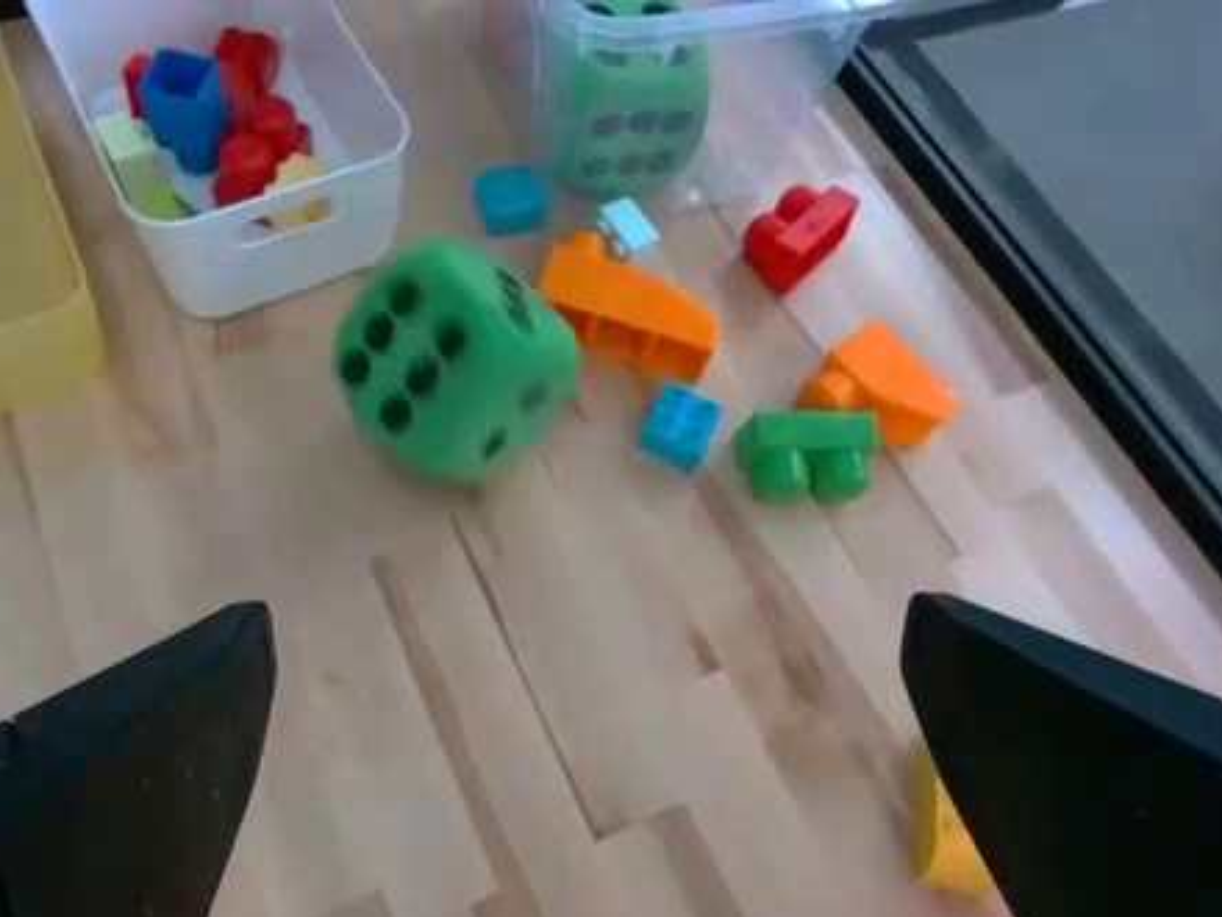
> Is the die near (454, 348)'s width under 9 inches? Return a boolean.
true
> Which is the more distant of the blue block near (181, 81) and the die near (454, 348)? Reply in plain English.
For the blue block near (181, 81) versus the die near (454, 348), the deeper object is the blue block.
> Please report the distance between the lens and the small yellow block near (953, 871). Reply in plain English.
In this image, the depth of the small yellow block near (953, 871) is roughly 14.7 inches.
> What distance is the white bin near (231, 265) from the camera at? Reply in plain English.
Relative to the camera, the white bin near (231, 265) sits at a depth of 17.1 inches.
